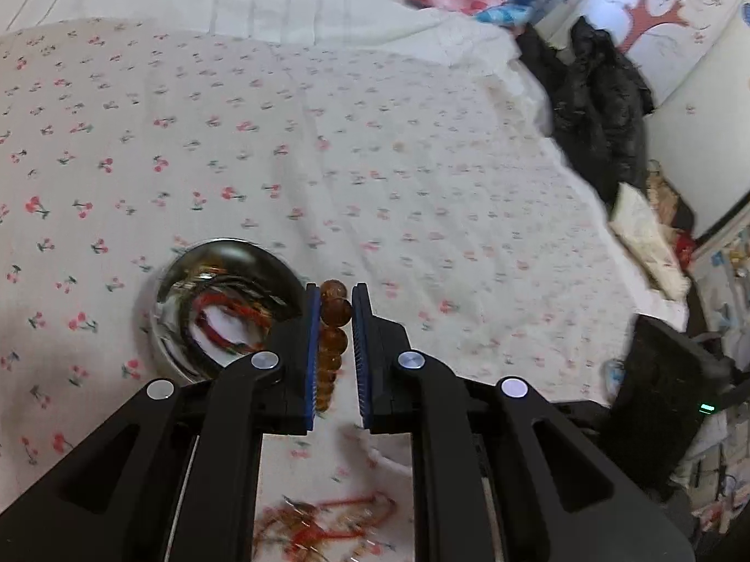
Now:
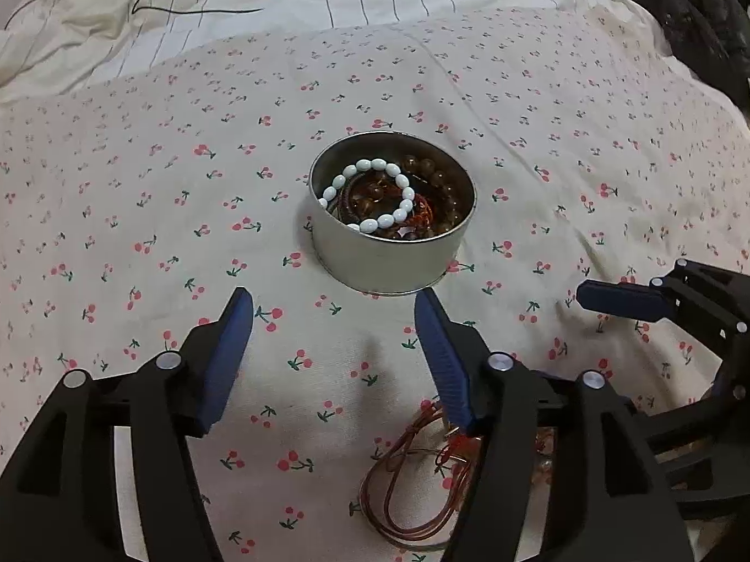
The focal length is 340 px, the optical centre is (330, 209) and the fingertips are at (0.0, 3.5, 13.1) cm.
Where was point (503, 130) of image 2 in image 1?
[359, 224]
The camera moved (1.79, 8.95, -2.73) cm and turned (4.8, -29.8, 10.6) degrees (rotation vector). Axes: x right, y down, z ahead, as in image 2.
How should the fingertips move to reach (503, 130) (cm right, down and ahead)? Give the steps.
Same point in image 1: (359, 224)
Lens distortion: too large to triangulate
Depth by eye ≈ 27.2 cm
Right of the camera ≈ 15.6 cm
Down from the camera ≈ -7.1 cm
From the fingertips = (right, down, depth) - fingertips = (15.6, -7.1, 27.2) - (0.0, 3.5, 13.1) = (15.6, -10.6, 14.1) cm
Between the fingers? no
